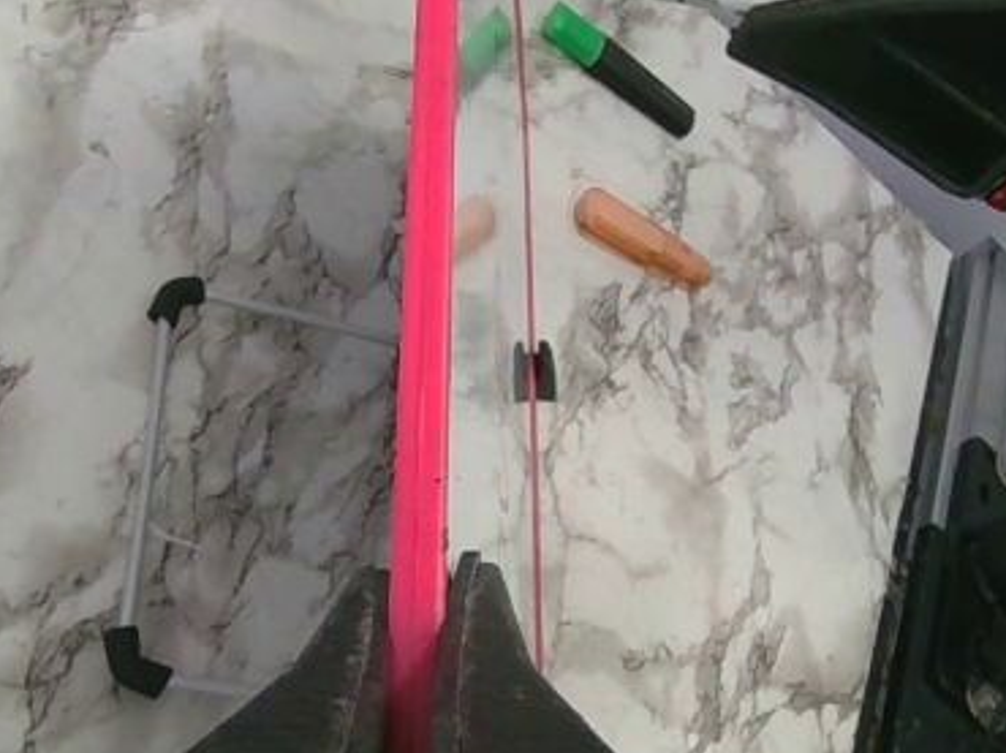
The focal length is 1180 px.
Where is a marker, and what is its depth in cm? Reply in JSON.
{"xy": [569, 33], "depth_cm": 65.1}
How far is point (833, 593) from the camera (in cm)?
58.2
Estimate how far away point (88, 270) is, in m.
0.417
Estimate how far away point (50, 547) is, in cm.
36.6
